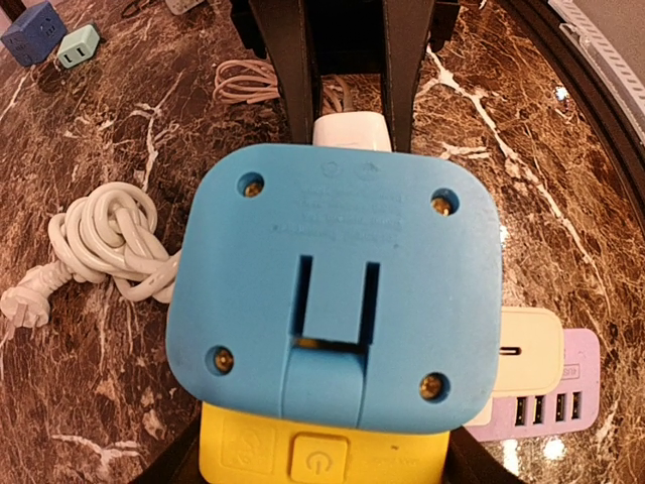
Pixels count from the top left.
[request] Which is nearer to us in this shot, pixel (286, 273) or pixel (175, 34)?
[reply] That would be pixel (286, 273).
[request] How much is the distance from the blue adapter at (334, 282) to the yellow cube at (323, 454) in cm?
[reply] Somewhere around 3.8 centimeters.
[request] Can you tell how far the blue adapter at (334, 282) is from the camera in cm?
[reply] Close to 6.3 centimeters.
